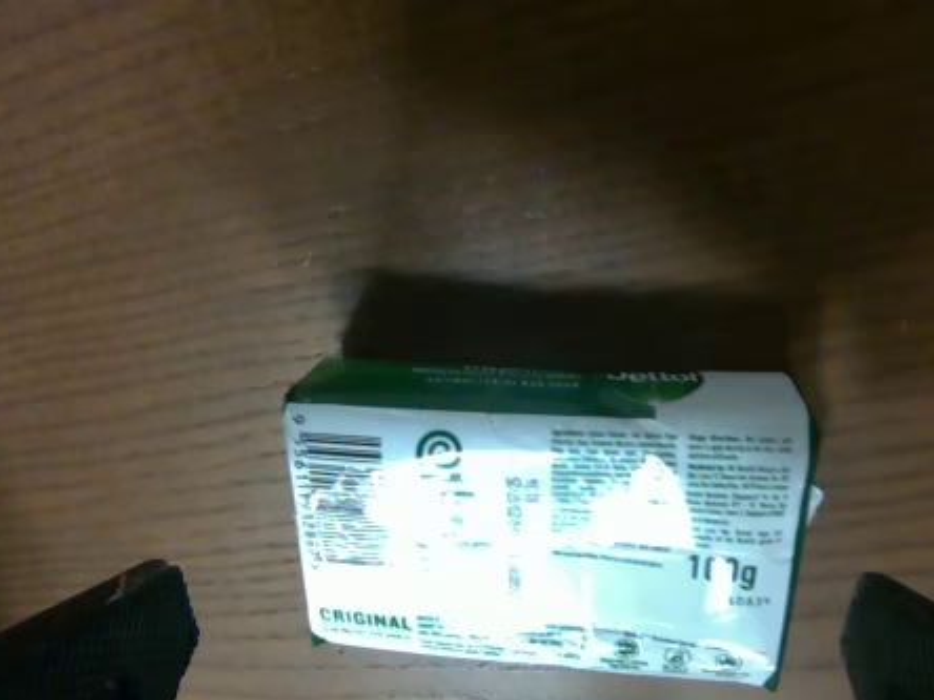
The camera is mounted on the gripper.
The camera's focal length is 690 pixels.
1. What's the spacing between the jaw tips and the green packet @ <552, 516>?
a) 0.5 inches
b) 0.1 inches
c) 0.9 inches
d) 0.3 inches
c
